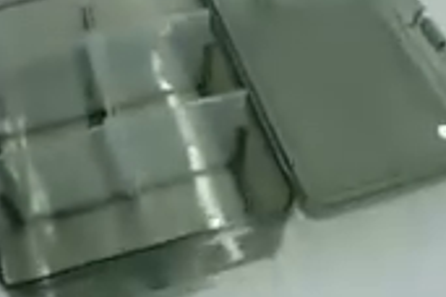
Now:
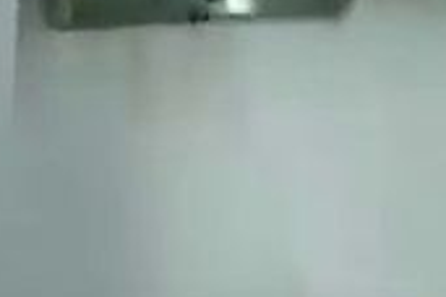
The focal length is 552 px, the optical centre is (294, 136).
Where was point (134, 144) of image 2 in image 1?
out of view
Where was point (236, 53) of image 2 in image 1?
out of view
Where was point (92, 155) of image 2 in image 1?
out of view
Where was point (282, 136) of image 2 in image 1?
out of view
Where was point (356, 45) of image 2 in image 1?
[297, 272]
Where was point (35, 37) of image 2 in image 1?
out of view
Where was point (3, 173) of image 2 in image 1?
out of view
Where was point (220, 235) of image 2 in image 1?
out of view
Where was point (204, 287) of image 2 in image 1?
out of view
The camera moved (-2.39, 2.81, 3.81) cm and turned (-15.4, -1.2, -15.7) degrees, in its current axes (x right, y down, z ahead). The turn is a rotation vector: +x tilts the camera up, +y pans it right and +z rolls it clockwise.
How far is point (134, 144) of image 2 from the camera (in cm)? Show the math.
Same point in image 1: out of view, so can't triangulate
Estimated depth ≈ 17.5 cm
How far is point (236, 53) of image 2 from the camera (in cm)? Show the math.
Same point in image 1: out of view, so can't triangulate
Estimated depth ≈ 19.2 cm
